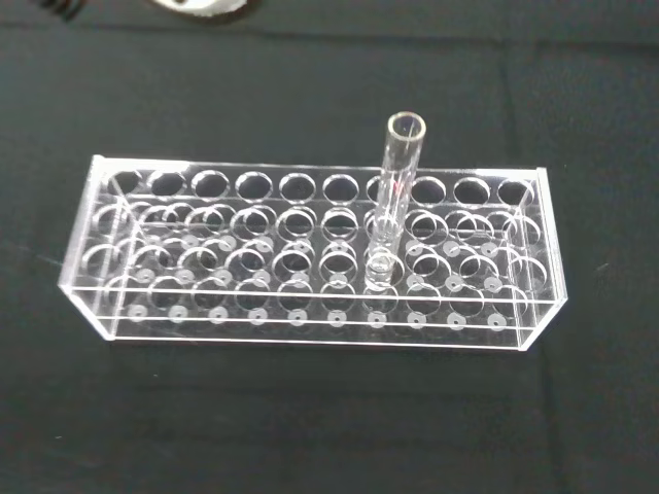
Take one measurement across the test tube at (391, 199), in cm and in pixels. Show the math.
True size ≈ 1.5 cm
Edge pixels: (378, 198), (408, 202)
Size in pixels = √((408 - 378)² + (202 - 198)²) = 30 px
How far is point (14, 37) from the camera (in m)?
0.500
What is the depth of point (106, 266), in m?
0.339
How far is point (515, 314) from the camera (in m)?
0.356
